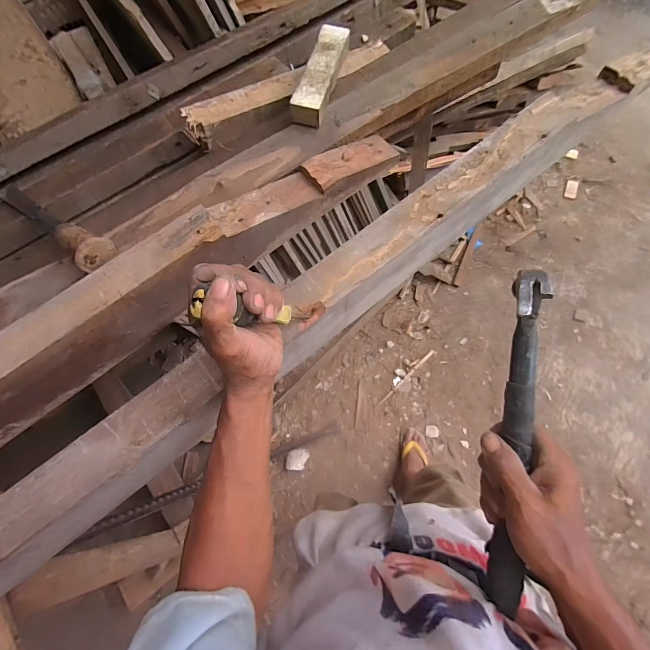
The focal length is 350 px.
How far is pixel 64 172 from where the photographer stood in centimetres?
54.0

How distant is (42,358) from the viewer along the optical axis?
41.2cm

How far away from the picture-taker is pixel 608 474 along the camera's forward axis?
1193 mm

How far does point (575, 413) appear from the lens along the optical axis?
1.28 meters

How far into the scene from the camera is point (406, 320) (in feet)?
4.75

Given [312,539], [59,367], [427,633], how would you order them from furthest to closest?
[312,539] → [59,367] → [427,633]

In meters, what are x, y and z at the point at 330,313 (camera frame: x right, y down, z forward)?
(0.007, -0.014, 0.420)

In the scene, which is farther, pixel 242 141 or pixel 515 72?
pixel 515 72

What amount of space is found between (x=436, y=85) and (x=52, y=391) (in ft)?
2.39

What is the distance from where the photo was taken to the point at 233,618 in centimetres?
30.1

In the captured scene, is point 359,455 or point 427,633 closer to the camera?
point 427,633

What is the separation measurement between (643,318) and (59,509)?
6.080ft

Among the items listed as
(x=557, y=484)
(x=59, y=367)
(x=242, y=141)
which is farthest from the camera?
(x=242, y=141)

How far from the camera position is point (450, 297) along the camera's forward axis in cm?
146.6

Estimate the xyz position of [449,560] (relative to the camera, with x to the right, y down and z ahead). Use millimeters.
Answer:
(135, 256, 384)

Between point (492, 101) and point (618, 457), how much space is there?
1315 mm

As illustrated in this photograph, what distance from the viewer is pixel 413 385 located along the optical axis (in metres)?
1.35

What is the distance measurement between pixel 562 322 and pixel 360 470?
98.6cm

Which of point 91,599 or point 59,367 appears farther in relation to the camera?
point 91,599

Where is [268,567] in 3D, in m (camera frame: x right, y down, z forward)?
(-0.057, 0.243, 0.353)

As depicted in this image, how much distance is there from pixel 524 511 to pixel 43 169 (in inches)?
29.99

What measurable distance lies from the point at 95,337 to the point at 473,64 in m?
0.71

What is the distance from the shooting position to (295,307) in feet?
1.33
